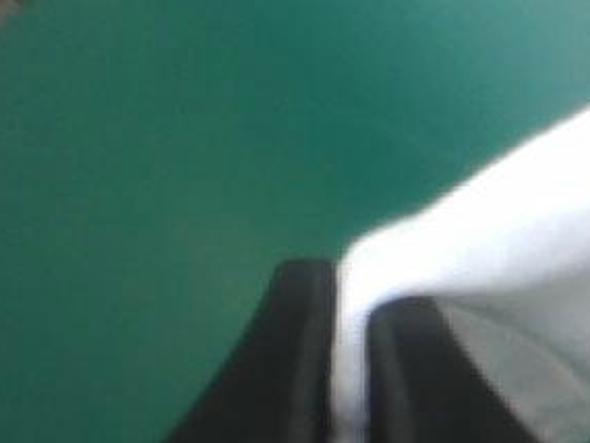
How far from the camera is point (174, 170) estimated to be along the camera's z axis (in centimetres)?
58.2

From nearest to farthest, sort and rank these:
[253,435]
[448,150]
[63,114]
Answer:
[253,435] < [448,150] < [63,114]

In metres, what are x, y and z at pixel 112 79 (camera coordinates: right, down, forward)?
(-0.111, -0.086, 0.621)

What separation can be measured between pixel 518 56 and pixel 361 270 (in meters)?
0.387

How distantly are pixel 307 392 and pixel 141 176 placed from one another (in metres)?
0.513

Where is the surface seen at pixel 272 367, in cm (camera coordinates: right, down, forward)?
(-0.2, 1.3, 9.3)

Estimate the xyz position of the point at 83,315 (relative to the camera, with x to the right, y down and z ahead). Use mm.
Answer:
(-118, 51, 597)

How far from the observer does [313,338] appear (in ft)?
0.325

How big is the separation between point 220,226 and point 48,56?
0.188 m

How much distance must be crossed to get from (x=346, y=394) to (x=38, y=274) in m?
0.532

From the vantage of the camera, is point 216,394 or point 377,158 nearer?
point 216,394

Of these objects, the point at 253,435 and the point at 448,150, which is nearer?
the point at 253,435

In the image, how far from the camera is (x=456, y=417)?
0.085m

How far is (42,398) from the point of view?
601 millimetres

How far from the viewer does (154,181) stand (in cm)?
58.8

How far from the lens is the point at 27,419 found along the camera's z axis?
0.604 m

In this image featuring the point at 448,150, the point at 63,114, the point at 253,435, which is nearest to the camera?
the point at 253,435

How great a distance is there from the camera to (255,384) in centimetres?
9.1

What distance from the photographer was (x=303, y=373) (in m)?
0.093

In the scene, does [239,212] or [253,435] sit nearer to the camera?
[253,435]

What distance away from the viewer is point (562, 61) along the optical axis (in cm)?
46.5

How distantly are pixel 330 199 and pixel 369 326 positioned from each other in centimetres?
42.1

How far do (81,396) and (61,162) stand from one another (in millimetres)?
139
